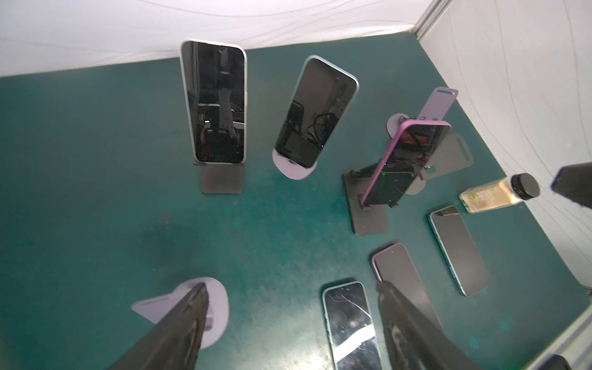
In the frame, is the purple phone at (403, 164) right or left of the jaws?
right
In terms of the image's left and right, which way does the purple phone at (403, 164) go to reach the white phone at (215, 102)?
left
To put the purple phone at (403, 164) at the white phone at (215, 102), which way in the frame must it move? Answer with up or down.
up
